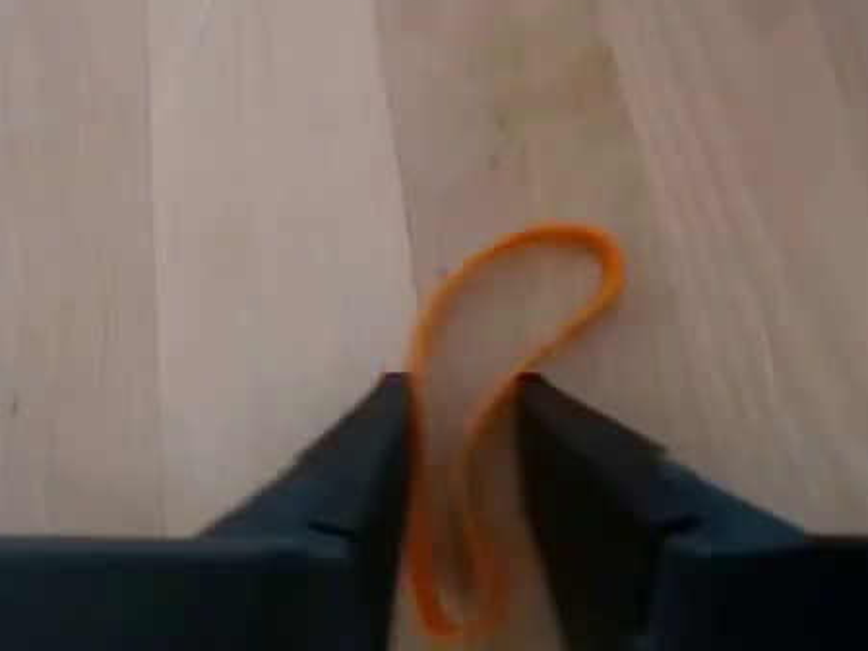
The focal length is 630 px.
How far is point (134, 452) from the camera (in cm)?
9.8
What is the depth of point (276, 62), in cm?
11.2
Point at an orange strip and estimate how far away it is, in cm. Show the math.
Location: (576, 235)
Edge pixels: (414, 596), (549, 224)
Apparent size = √((549 - 414)² + (596 - 224)²) = 396 px
Actual size ≈ 6.4 cm
Depth = focal length × actual size / apparent size = 630 × 6.4 / 396 = 10.2 cm
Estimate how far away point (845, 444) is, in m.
0.103
